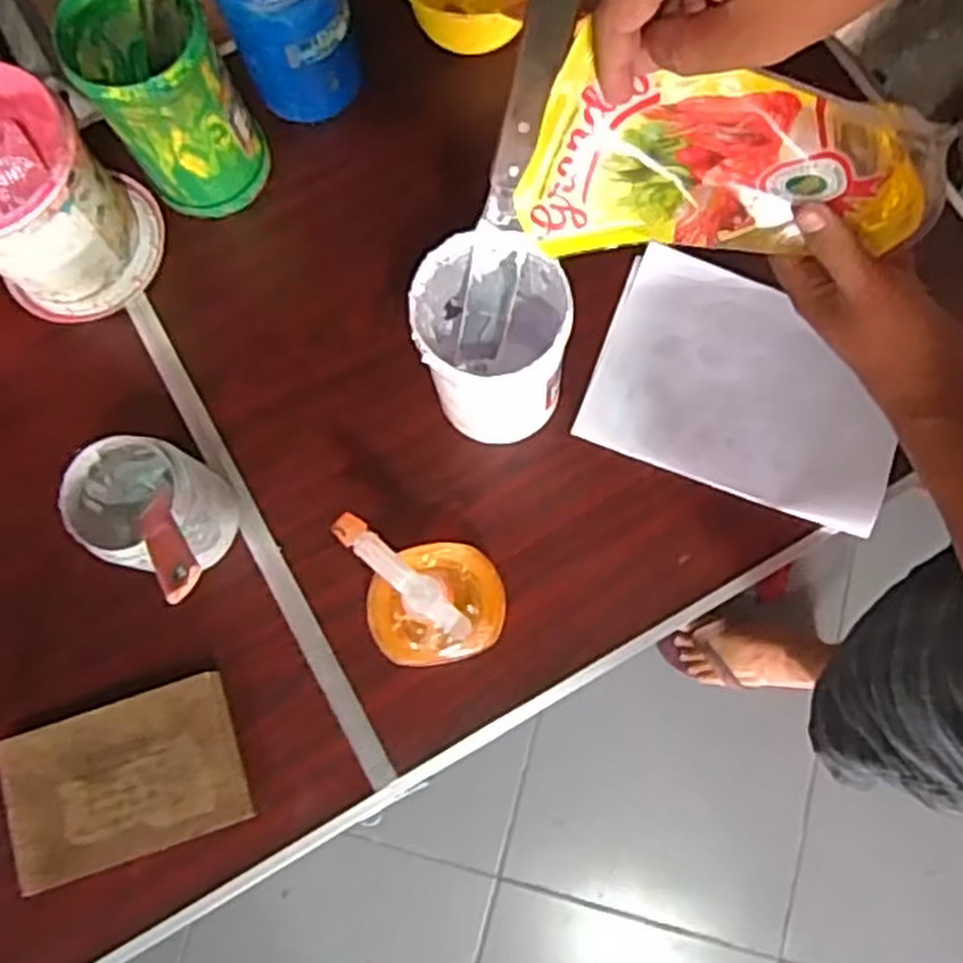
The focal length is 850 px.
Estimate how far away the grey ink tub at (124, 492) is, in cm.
58.2
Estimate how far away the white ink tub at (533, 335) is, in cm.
57.1
